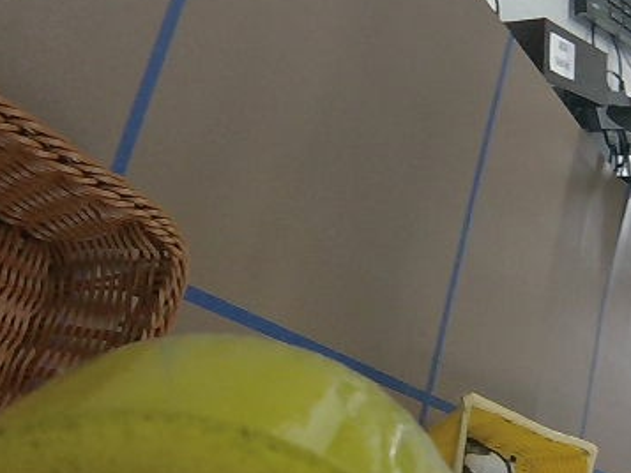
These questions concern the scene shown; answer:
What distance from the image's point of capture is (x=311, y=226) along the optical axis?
0.622 metres

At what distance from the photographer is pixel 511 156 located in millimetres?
872

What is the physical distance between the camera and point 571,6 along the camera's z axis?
3.969ft

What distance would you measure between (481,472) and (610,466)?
0.475 meters

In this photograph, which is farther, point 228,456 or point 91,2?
point 91,2

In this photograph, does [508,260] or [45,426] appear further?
[508,260]

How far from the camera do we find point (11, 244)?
0.431 meters

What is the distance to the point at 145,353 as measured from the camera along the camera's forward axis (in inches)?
5.70

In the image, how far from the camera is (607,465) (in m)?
1.133

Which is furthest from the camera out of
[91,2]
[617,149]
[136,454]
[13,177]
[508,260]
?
[617,149]

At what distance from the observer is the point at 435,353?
0.770 meters

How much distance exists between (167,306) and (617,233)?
86.5cm

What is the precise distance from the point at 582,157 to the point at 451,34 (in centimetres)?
35.1

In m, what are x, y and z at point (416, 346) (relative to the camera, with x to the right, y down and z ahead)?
(0.091, 0.100, 0.743)

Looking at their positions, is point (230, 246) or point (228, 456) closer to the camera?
point (228, 456)

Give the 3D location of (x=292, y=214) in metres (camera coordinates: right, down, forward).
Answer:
(-0.017, -0.016, 0.606)

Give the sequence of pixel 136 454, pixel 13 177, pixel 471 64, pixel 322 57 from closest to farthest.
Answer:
pixel 136 454
pixel 13 177
pixel 322 57
pixel 471 64

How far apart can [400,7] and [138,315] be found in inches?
15.44

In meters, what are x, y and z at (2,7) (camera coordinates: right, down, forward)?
(-0.159, -0.117, 0.429)

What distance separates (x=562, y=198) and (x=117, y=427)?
929mm

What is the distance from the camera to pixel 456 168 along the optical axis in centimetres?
78.4

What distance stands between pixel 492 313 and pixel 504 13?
418mm

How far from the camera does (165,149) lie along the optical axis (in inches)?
20.18
